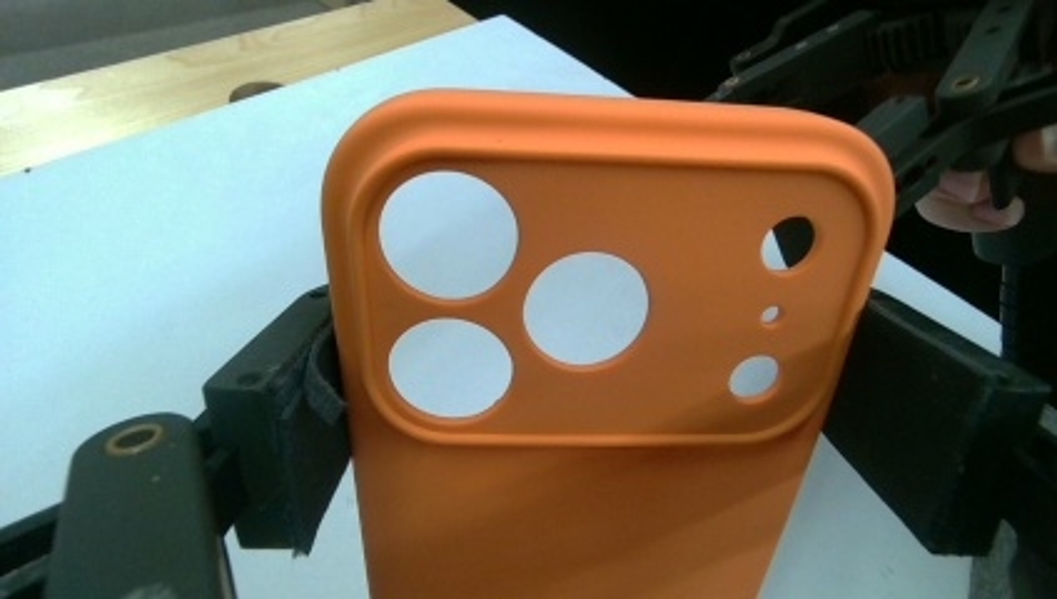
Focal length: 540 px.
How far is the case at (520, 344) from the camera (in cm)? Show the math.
Real size ≈ 6.9 cm
Opposite edges: (340, 344), (848, 344)
Size in pixels = 848 - 340 = 508 px
Depth = focal length * real size / size in pixels = 540 * 6.9 / 508 = 7.3 cm
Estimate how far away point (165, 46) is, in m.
1.451
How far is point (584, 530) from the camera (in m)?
0.082
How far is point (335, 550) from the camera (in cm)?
21.1
